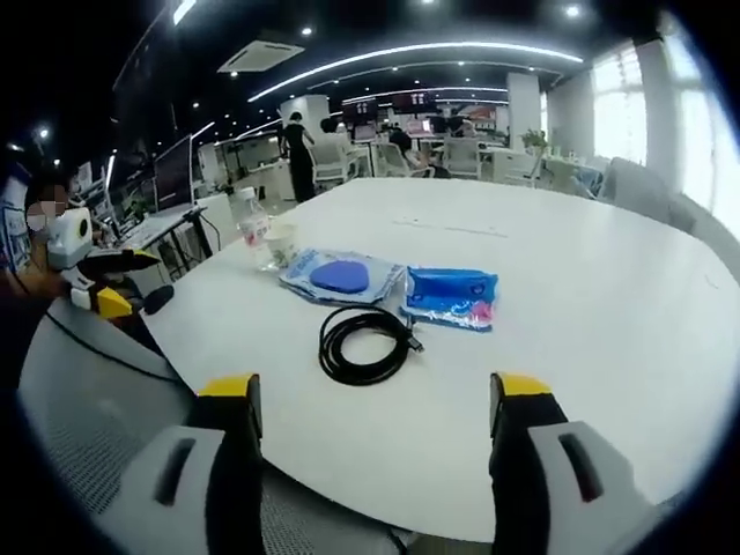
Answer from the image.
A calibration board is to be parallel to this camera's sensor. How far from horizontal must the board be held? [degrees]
57
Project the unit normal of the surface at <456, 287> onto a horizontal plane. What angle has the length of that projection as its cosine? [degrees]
23
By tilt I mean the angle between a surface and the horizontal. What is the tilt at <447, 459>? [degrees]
0
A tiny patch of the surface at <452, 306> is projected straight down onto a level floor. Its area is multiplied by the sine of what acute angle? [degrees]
76
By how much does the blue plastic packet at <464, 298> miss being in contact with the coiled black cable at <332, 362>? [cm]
2.0
